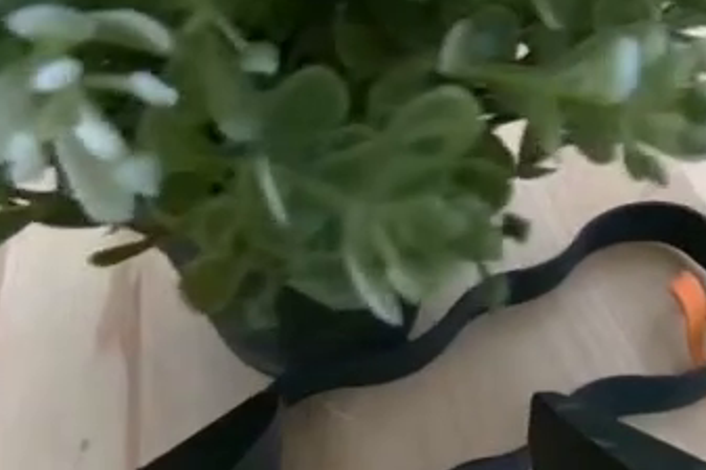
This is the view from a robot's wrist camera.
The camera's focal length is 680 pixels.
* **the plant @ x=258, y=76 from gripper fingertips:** 6.3 cm
